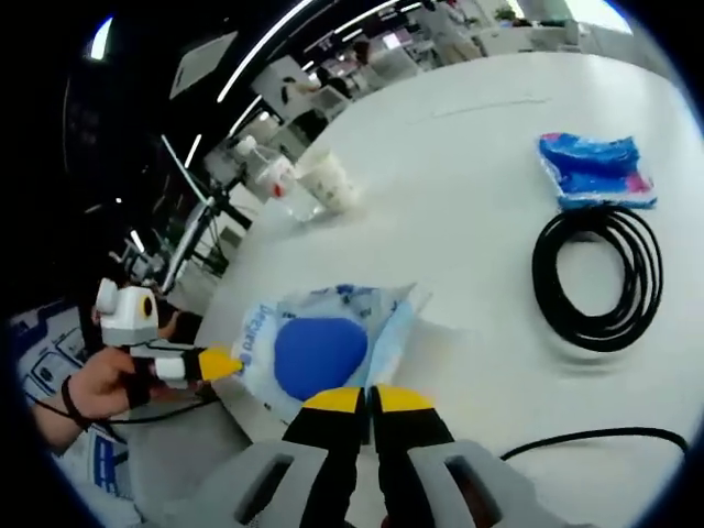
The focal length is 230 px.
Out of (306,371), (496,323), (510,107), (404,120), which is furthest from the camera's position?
(404,120)

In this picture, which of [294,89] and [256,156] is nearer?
[256,156]

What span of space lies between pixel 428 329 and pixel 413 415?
9.7cm

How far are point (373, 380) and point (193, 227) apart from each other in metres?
0.571

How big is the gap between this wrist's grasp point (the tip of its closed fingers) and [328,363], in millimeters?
46

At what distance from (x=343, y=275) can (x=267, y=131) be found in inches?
190.14

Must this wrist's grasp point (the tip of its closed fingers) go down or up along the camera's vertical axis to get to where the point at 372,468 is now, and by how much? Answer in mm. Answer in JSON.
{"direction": "down", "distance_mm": 86}

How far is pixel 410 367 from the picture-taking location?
15.9 centimetres

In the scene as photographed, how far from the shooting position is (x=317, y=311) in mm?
207

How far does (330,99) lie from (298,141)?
4.254 ft

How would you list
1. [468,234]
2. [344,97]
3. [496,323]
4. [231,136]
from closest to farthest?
[496,323], [468,234], [344,97], [231,136]

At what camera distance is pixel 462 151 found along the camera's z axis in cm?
25.4

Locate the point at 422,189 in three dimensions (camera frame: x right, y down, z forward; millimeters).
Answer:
(71, -100, 256)

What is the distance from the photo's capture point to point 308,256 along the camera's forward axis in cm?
31.9

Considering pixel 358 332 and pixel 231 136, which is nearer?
pixel 358 332

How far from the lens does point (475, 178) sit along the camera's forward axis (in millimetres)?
218

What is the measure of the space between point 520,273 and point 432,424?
131 millimetres

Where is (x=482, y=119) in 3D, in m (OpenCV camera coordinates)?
(0.188, -0.244, 0.270)

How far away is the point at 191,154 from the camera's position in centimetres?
345.1

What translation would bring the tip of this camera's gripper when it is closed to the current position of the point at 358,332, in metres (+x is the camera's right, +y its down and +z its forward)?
(-0.015, -0.017, 0.023)

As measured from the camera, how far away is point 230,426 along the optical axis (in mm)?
238

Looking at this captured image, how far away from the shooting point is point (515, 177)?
7.33 inches

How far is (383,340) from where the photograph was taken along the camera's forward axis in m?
0.117

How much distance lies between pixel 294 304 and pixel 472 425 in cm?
19.3

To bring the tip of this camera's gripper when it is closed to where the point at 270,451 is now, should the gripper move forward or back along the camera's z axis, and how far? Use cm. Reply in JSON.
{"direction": "back", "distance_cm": 7.7}

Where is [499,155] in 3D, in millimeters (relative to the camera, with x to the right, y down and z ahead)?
(161, -140, 213)

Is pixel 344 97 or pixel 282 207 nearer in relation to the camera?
pixel 282 207
